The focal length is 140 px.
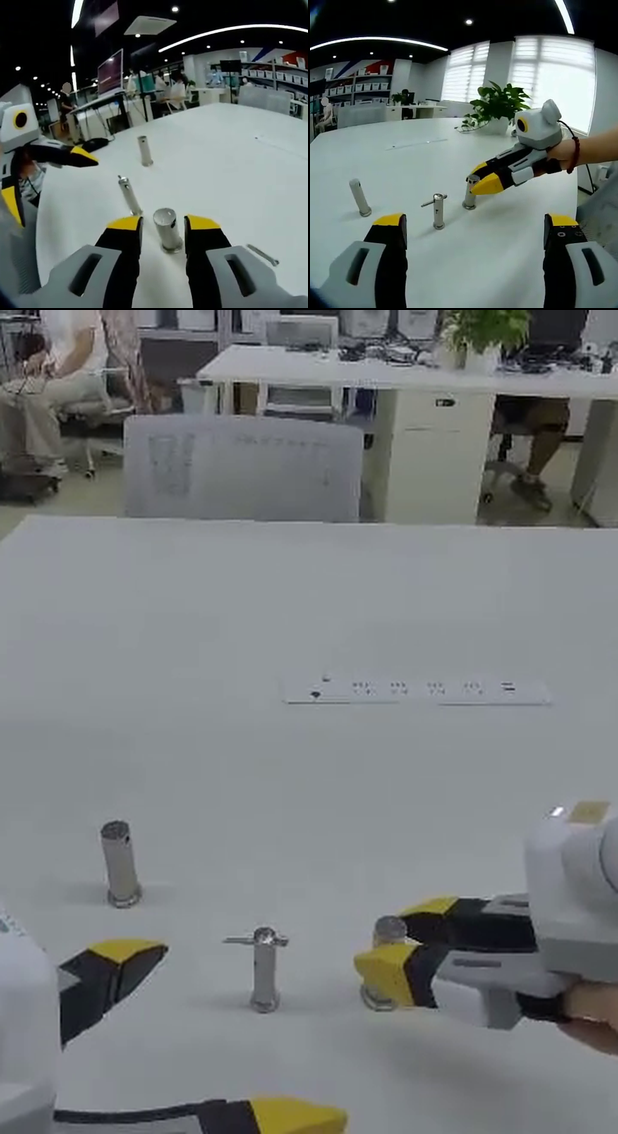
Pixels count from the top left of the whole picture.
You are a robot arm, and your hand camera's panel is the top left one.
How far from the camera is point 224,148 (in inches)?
12.14

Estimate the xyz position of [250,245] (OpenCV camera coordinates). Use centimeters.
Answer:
(11.1, 10.6, 10.0)

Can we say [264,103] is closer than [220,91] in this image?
Yes

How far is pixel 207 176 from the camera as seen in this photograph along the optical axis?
23.1cm

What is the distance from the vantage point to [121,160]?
1.142 ft

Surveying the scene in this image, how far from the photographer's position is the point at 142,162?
30.3 centimetres

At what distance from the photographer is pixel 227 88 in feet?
10.952

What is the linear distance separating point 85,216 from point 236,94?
15.808ft

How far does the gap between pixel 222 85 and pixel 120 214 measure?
192.21 inches

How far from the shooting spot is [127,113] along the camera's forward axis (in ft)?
6.753

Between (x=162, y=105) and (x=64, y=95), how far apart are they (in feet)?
8.558

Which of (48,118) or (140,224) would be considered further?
(48,118)

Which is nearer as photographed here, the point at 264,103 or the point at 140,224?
the point at 140,224

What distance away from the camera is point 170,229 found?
0.099 m

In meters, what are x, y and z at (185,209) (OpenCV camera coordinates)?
(0.044, 0.079, 0.177)

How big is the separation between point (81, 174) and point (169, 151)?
0.241 metres

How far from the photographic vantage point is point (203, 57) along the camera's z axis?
4.481 meters
